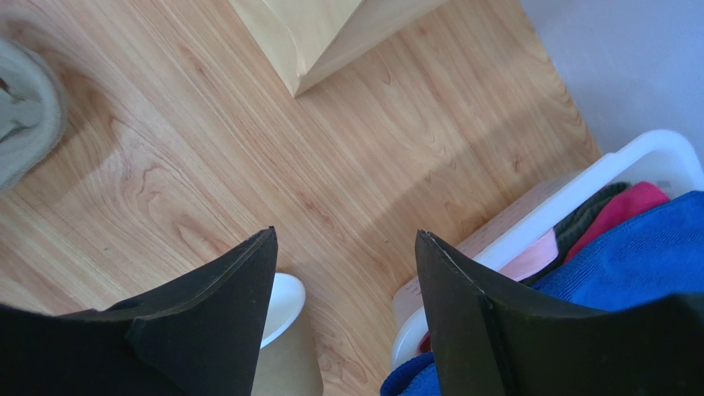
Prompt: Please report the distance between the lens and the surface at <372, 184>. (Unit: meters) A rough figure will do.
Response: 0.30

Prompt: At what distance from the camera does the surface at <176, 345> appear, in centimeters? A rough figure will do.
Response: 6

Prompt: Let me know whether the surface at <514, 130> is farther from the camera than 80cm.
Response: No.

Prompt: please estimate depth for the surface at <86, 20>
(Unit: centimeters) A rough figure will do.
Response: 23

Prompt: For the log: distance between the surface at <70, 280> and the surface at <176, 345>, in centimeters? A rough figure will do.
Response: 24

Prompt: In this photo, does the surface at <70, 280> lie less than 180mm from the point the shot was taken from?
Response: No.

